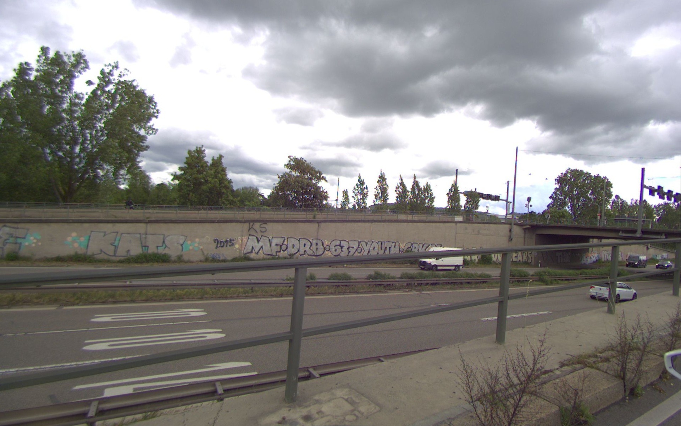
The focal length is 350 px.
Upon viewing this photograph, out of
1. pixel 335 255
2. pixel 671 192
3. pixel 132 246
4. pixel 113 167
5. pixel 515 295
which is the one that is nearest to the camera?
pixel 515 295

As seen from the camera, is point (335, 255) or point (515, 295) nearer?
point (515, 295)

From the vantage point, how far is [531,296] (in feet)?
78.9

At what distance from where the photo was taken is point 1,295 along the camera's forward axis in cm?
1389

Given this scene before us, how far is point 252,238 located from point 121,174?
2085 cm

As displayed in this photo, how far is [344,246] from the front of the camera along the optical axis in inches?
1554

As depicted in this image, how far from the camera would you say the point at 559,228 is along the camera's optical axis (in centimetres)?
5601

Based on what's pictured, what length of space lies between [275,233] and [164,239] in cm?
998

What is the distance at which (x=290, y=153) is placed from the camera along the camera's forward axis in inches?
1832

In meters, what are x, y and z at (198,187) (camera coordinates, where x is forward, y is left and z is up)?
(40.18, 16.59, 3.04)

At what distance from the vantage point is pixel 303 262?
115ft

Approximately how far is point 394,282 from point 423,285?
2.14 meters

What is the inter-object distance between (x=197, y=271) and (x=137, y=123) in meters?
23.6

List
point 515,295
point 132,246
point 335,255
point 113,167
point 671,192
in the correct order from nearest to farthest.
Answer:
1. point 515,295
2. point 132,246
3. point 335,255
4. point 113,167
5. point 671,192

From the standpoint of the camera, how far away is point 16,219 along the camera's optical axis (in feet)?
82.4

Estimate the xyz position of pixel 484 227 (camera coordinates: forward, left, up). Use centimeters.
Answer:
(5297, -2143, -177)

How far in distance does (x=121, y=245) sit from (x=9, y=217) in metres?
7.06

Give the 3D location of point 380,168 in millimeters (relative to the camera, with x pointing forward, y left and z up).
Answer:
(56548, -6069, 7267)

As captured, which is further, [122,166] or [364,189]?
[364,189]

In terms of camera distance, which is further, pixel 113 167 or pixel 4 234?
pixel 113 167

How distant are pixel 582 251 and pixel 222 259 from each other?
7158 cm

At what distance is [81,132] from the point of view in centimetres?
3725

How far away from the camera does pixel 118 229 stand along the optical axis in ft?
92.7
